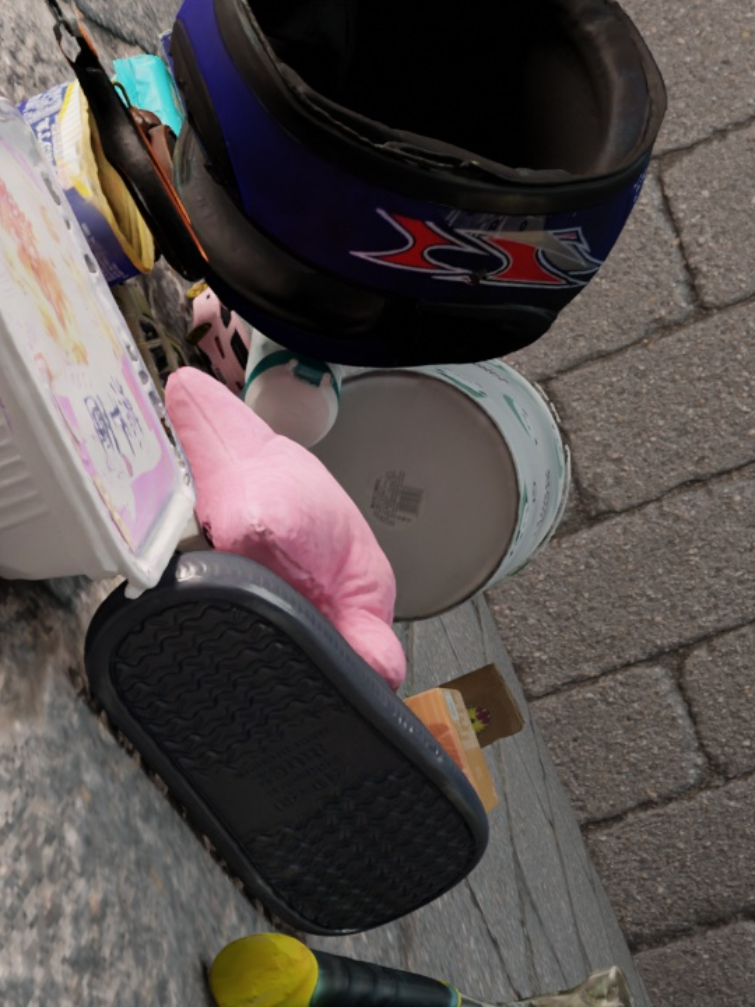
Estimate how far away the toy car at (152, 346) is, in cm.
70.3
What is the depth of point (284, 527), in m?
0.599
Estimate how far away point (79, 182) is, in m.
0.649
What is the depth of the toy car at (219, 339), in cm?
93.8
